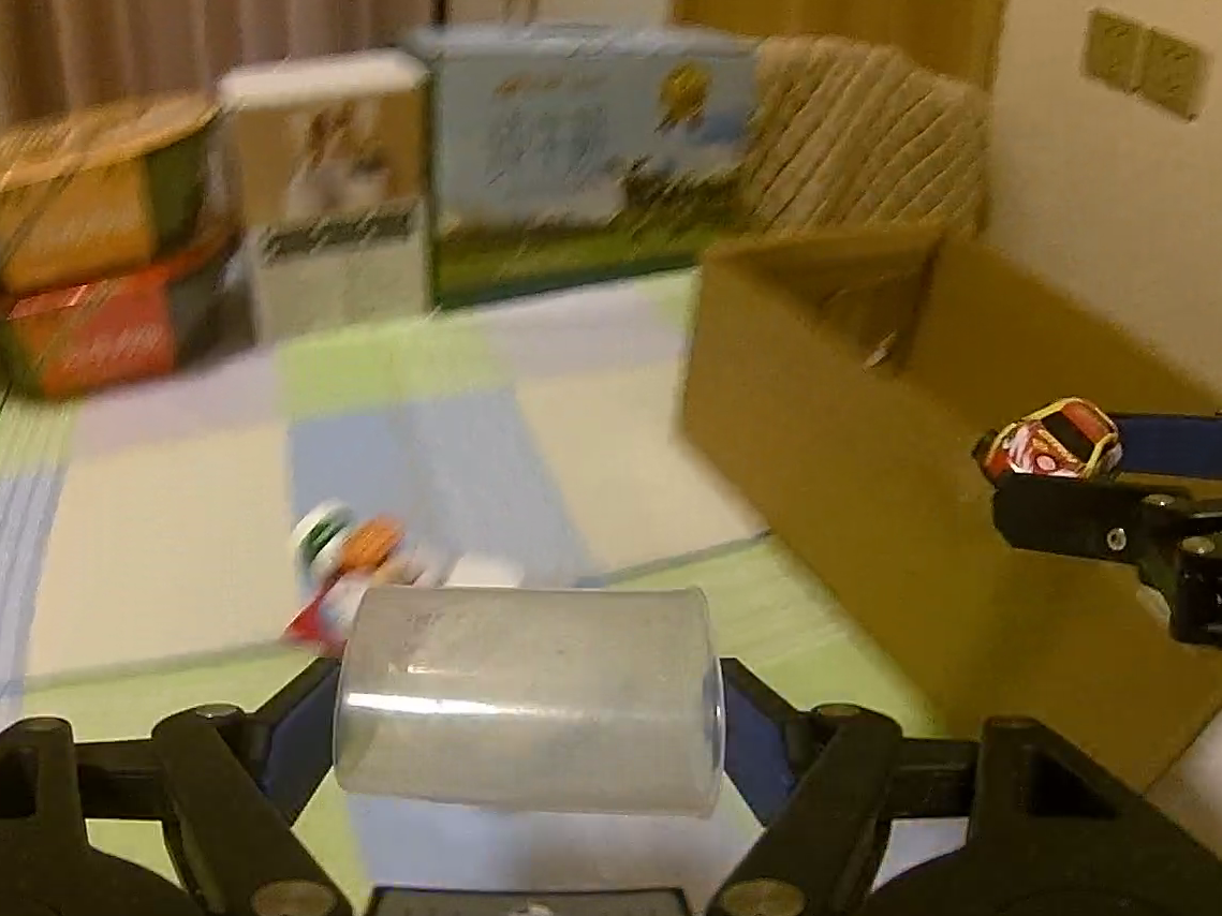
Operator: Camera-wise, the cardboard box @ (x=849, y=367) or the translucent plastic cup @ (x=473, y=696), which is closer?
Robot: the translucent plastic cup
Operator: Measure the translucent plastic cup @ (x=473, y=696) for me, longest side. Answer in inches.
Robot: 2.6 in
